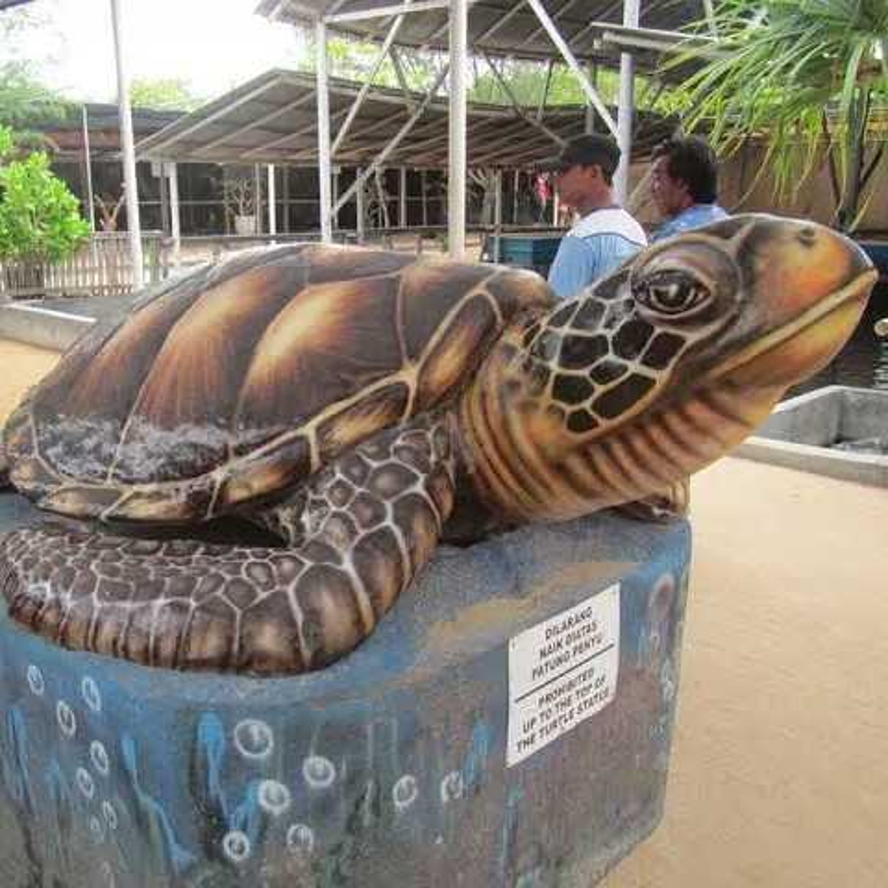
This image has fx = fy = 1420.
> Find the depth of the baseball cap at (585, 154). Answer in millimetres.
roughly 4634 millimetres
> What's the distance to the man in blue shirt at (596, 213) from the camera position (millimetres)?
roughly 4601 millimetres
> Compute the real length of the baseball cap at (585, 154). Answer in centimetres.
roughly 25.8 centimetres
